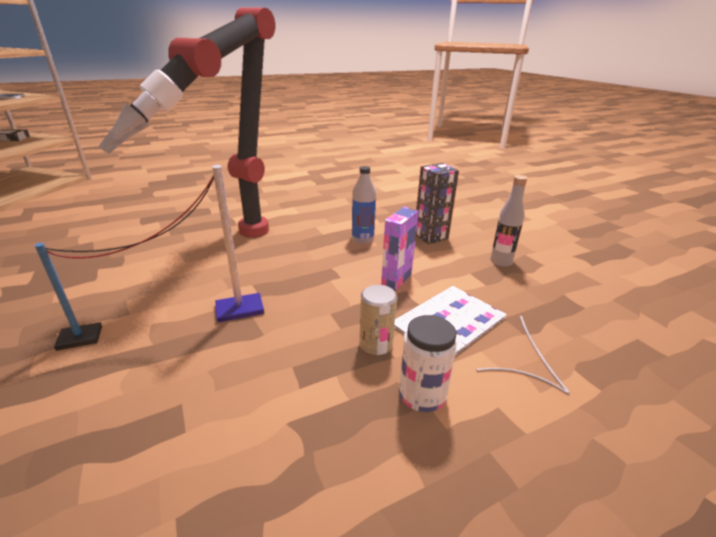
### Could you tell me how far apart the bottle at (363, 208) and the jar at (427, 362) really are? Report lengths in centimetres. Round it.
59

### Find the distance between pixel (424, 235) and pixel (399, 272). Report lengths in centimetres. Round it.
26

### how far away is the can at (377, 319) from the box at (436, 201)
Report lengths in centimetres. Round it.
50

